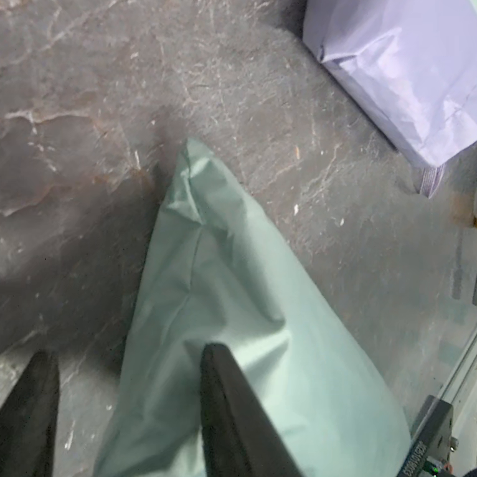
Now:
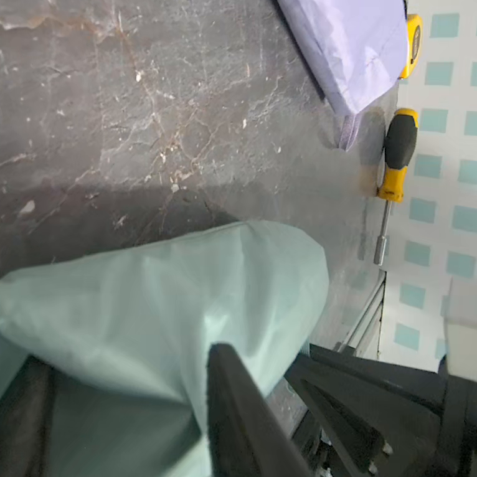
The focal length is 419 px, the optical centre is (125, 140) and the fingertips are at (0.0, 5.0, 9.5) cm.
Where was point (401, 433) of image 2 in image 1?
out of view
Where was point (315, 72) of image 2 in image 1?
[383, 130]
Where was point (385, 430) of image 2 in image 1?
out of view
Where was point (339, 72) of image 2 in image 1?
[411, 133]
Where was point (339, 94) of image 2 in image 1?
[414, 152]
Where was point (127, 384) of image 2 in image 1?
out of view
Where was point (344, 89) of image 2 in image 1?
[419, 147]
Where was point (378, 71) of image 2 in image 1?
[464, 123]
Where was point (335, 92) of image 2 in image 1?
[409, 150]
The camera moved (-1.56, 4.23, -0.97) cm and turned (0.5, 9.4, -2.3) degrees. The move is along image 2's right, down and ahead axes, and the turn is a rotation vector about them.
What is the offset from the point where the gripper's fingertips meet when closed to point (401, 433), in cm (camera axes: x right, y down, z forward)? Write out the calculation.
Match in image 1: out of view, so can't triangulate
Depth by eye ~ 21.6 cm
Right of the camera ~ 14.3 cm
Down from the camera ~ 14.2 cm
Offset = (right, down, depth) - fingertips = (14.3, 14.2, 21.6) - (0.0, 5.0, 9.5) = (14.3, 9.2, 12.1) cm
Would the fingertips close on that exact spot? no
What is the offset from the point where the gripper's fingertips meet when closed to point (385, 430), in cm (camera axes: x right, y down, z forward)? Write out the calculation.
Match in image 1: out of view, so can't triangulate
Depth by eye ~ 22.1 cm
Right of the camera ~ 13.7 cm
Down from the camera ~ 14.4 cm
Offset = (right, down, depth) - fingertips = (13.7, 14.4, 22.1) - (0.0, 5.0, 9.5) = (13.7, 9.4, 12.6) cm
Would the fingertips close on that exact spot? no
